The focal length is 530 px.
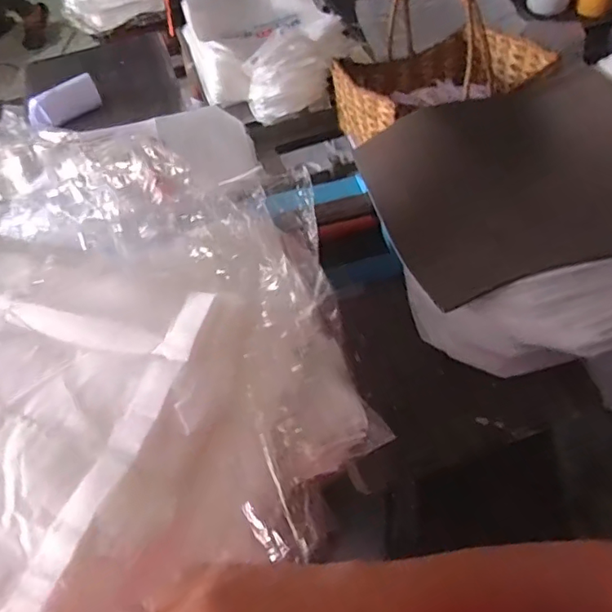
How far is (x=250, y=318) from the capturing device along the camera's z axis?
1.841ft

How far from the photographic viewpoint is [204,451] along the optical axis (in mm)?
511

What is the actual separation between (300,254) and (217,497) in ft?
1.154

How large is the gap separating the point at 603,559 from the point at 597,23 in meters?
1.378

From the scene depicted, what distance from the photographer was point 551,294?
0.696 metres

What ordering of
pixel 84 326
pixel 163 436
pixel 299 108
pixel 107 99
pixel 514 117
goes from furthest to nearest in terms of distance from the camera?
pixel 107 99 → pixel 299 108 → pixel 514 117 → pixel 84 326 → pixel 163 436

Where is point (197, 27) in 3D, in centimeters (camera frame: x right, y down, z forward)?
(-28.5, -73.0, 130.8)

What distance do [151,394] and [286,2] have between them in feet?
4.037

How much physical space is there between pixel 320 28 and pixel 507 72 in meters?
0.421

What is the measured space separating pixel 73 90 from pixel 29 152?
1.999ft

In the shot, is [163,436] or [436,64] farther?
[436,64]

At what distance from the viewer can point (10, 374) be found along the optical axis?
1.819 feet

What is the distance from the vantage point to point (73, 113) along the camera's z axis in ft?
4.002

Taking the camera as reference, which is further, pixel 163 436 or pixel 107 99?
pixel 107 99

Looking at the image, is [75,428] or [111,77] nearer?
[75,428]

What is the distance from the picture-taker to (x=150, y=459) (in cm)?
48.8

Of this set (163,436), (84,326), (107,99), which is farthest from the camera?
(107,99)

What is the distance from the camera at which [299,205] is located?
74.6 cm

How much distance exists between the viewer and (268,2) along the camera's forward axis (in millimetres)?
1354

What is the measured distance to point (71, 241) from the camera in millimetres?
618

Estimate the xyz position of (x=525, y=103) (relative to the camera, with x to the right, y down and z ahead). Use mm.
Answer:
(364, -337, 860)

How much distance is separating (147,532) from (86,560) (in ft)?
0.168

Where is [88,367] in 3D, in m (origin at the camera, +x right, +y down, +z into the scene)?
(-0.225, 0.063, 0.544)
